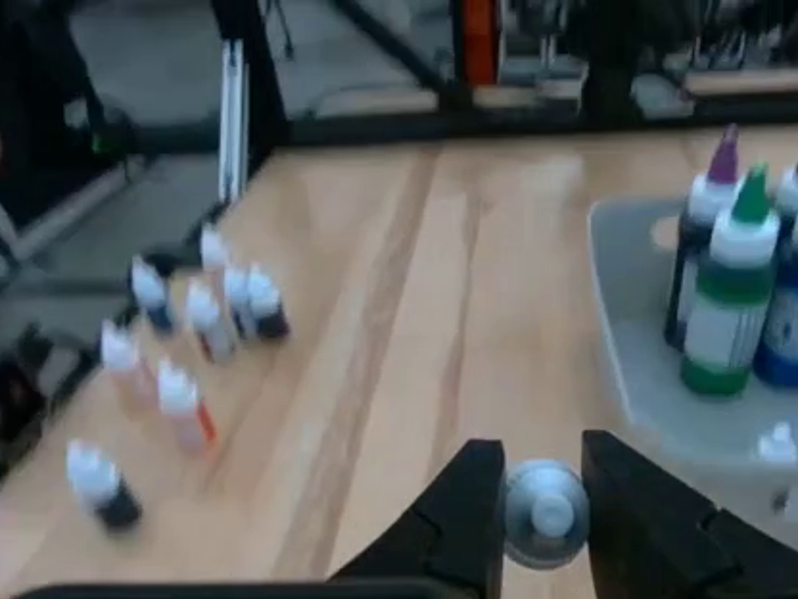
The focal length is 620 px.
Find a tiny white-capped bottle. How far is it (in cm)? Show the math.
Position in the image: (181, 404)
Edges: (161, 363), (202, 449)
Apparent size = sqrt((202 - 161)^2 + (449 - 363)^2) = 95 px
Physical size ≈ 5.1 cm
Depth = focal length * physical size / apparent size = 620 * 5.1 / 95 = 33.3 cm
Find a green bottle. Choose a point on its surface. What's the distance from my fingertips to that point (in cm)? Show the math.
Where the fingertips would meet: pixel (541, 455), depth ≈ 10.9 cm
Green bottle: pixel (735, 279), depth ≈ 28.0 cm
Ahead = object depth - fingertip depth = 28.0 - 10.9 = 17.1 cm
Right of the fingertips ≈ 10.4 cm
Down from the fingertips ≈ -5.0 cm
Distance = sqrt(ahead^2 + right^2 + down^2) = sqrt(17.1^2 + 10.4^2 + (-5.0)^2) = 20.6 cm
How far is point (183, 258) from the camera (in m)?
0.481
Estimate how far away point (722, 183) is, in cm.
29.8
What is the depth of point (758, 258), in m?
0.273
